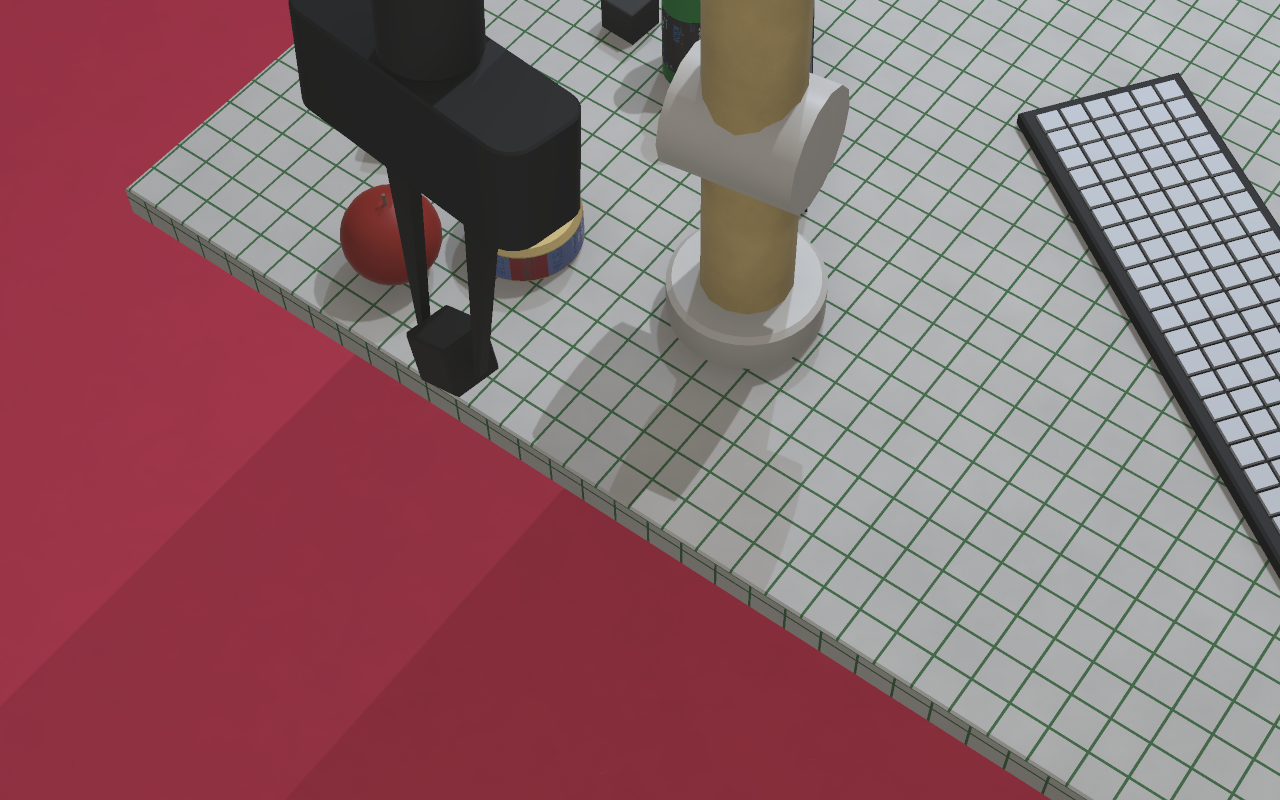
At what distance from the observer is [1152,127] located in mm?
1402

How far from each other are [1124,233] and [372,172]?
1.780ft

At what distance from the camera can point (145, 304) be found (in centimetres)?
246.0

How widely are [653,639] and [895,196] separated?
90.9 cm

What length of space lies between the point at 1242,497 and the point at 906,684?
0.254 metres

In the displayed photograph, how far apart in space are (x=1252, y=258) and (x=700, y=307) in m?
0.388

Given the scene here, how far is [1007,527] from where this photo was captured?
1231mm

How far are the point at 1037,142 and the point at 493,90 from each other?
2.449 ft

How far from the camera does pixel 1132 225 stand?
1346mm

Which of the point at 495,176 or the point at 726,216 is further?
the point at 726,216

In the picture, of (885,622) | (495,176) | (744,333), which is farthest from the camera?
(744,333)

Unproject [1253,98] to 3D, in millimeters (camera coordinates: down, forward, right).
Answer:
(-226, 1434, 459)

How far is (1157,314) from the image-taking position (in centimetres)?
130.3

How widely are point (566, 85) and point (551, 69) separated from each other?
2.1cm

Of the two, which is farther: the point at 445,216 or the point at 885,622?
the point at 445,216

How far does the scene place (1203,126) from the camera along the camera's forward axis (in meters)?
1.397

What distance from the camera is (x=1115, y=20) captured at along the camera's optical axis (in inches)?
58.37

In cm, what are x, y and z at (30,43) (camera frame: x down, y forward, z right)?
(-50.7, 272.7, -86.7)

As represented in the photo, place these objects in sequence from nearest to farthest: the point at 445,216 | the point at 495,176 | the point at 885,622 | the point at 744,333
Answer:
the point at 495,176
the point at 885,622
the point at 744,333
the point at 445,216

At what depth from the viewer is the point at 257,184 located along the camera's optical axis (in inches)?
55.36

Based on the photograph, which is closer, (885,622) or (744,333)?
(885,622)

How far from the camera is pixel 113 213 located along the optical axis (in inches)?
100.27

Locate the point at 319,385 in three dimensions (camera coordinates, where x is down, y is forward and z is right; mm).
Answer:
(-18, 2383, -398)
